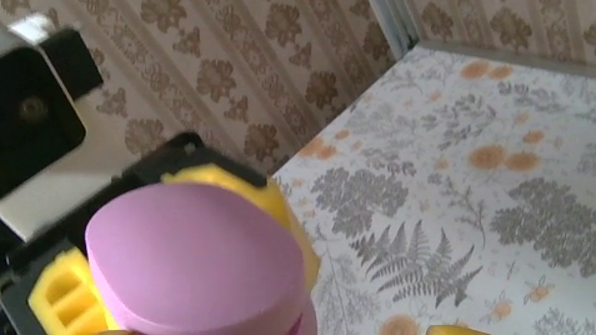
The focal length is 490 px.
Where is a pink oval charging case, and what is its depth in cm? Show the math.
Location: (198, 271)
Endpoints: (134, 334), (300, 252)
Size in the image = √((300 - 134)² + (334 - 252)²) = 185 px
Actual size ≈ 3.8 cm
Distance from the camera = focal length × actual size / size in the image = 490 × 3.8 / 185 = 10.1 cm
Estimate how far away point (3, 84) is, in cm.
14.4
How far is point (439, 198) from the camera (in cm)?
56.9
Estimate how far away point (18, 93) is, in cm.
14.7
